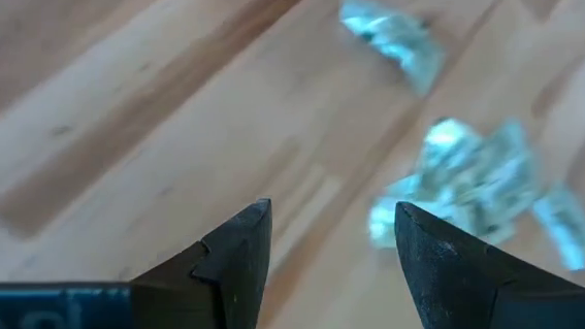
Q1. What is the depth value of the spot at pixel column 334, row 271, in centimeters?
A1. 17.8 cm

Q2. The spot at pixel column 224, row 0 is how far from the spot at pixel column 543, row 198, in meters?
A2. 0.246 m

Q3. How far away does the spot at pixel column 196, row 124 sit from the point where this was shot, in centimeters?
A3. 16.4 cm

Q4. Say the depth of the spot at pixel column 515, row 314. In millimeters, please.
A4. 54 mm

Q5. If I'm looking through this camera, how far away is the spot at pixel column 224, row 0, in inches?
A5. 6.9 in

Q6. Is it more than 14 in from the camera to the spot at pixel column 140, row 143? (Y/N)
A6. N

